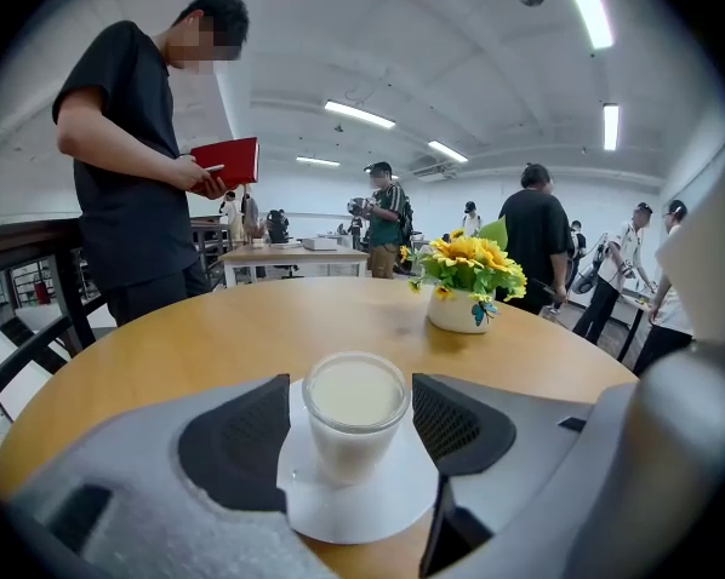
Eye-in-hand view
Of the surface at (503, 187) and the red book at (235, 160), the one in front from the camera's view is the red book at (235, 160).
Depth-wise, the surface at (335, 213) exceeds the surface at (518, 331) by 5.3 m.
The distance from the camera to the surface at (483, 182) comes out to 4.1 m.
Seen from the camera, the surface at (472, 176) lies at a depth of 4.1 m.
The direct distance between the red book at (235, 160) and the surface at (503, 187) works out to 5.6 m.
The estimated distance from the surface at (483, 182) to the surface at (349, 119) is 3.8 m.
Of the surface at (418, 447) and the surface at (349, 119), the one farther from the camera is the surface at (349, 119).
